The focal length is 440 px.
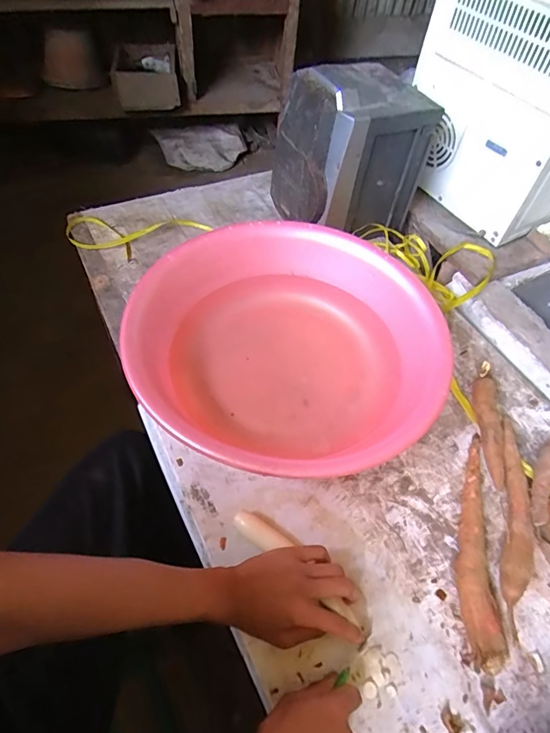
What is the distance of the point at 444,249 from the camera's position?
828 millimetres

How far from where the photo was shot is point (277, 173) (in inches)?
33.47

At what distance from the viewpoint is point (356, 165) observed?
28.47 inches

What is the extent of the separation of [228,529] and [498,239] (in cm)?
70.2

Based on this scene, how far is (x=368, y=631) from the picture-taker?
1.552 ft

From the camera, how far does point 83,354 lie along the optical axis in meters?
1.589

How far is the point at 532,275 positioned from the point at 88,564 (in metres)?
0.859

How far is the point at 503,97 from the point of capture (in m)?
0.723

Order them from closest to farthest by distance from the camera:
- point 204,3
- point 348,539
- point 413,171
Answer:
1. point 348,539
2. point 413,171
3. point 204,3

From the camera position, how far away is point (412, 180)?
798mm

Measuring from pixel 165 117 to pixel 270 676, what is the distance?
82.07 inches

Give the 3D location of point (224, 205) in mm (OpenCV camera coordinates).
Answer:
(-105, -336, 916)

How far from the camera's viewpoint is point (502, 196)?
77.9 cm

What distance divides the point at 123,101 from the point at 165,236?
4.290ft

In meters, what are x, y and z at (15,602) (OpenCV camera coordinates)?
(-0.161, 0.146, 0.273)

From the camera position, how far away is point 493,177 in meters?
0.780

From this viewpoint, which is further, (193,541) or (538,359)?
(538,359)

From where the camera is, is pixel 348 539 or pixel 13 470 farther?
pixel 13 470

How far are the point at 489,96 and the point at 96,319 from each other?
1.385 meters

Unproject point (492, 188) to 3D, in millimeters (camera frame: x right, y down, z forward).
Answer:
(391, -319, 791)

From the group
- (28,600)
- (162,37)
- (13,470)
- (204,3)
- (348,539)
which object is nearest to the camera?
(28,600)

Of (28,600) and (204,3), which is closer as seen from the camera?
(28,600)

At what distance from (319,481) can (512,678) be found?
0.932ft
